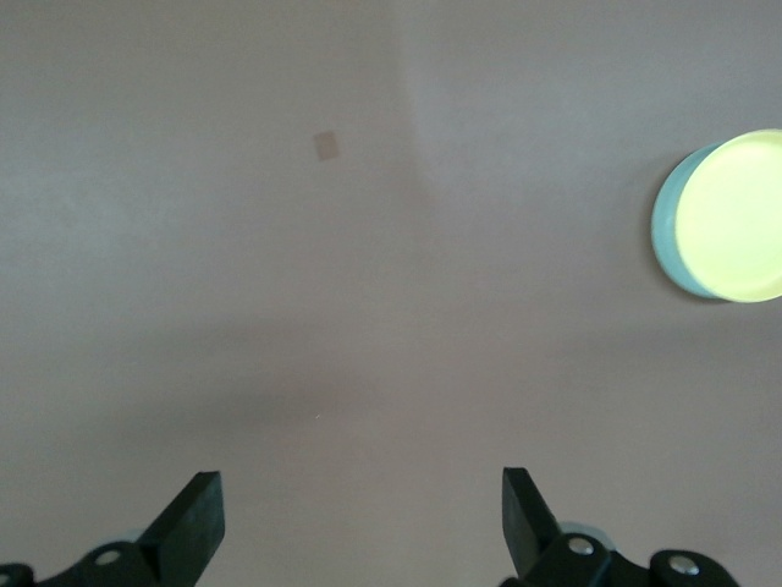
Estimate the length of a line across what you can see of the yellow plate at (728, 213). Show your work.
Real span ≈ 17.7 cm
Edge pixels: (728, 141), (728, 299)
Span in the image = 299 - 141 = 158 px
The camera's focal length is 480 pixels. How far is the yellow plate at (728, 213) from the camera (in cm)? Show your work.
Distance = focal length × real span / span in the image = 480 × 17.7 / 158 = 53.8 cm
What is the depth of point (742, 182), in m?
0.532
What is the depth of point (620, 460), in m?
0.596
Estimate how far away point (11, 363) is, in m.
0.560
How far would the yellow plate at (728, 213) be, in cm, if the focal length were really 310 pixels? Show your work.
Distance = focal length × real span / span in the image = 310 × 17.7 / 158 = 34.7 cm
